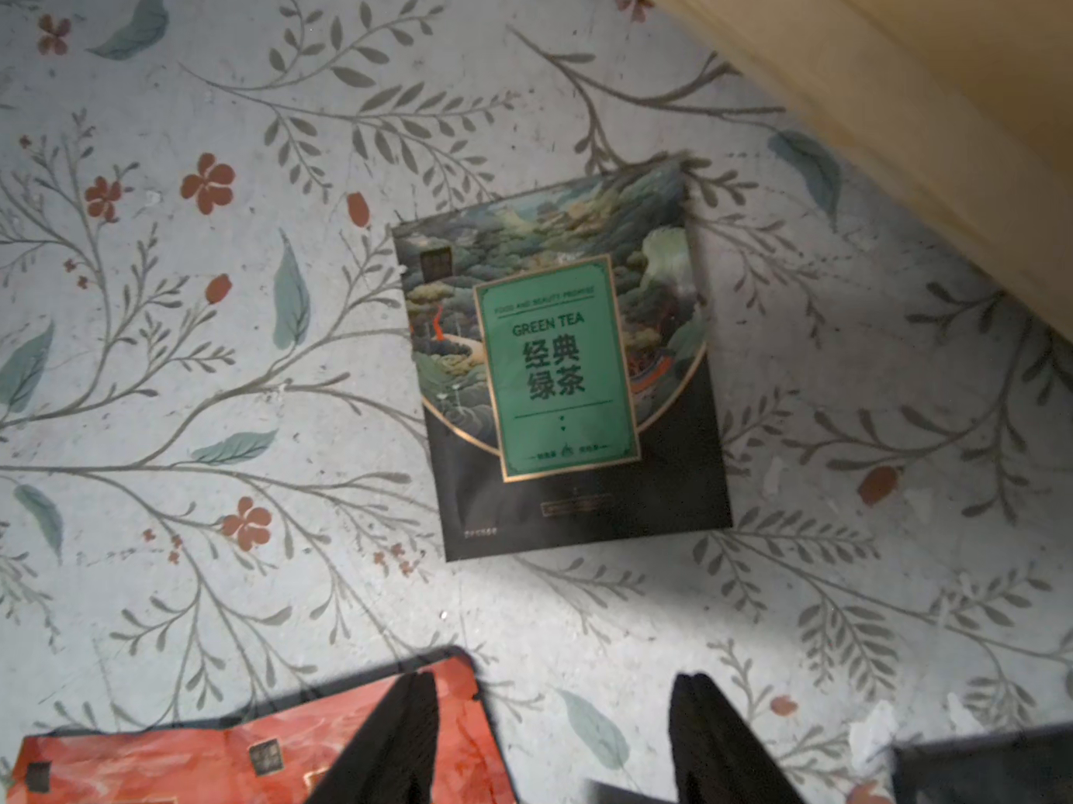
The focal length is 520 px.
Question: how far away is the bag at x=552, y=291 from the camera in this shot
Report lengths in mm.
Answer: Its depth is about 141 millimetres.

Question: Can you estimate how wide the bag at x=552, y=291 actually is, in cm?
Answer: Best guess: 8.0 centimetres.

